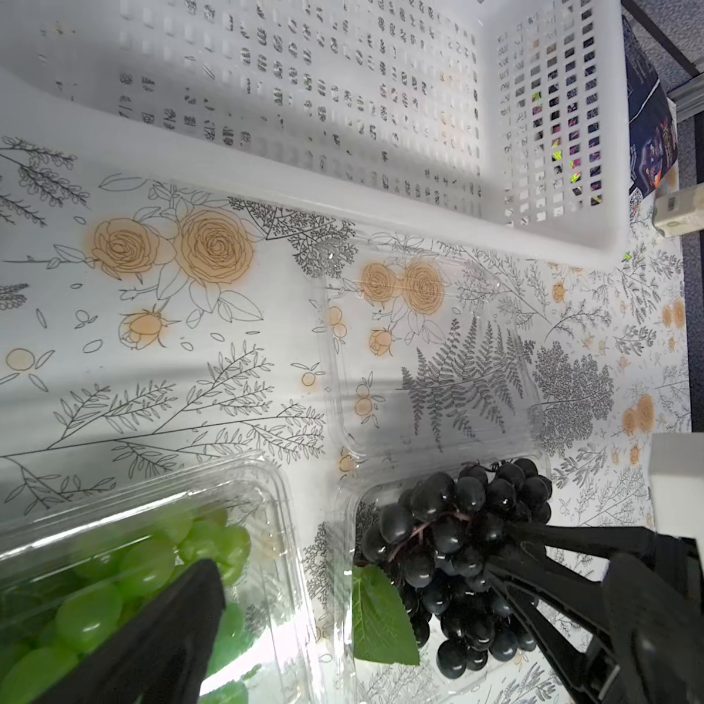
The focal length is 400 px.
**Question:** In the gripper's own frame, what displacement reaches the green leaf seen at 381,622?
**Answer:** 0.5 inches left, 4.5 inches down, 2.2 inches forward

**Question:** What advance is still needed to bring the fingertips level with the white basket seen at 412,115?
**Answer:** 11.2 inches

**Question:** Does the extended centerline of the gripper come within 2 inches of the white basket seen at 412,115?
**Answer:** no

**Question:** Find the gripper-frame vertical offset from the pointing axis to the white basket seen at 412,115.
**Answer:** 4.0 inches up

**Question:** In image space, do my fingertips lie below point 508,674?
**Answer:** no

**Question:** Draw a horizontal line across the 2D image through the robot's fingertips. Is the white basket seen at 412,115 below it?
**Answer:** no

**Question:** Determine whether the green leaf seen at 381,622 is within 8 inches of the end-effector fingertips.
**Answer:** yes

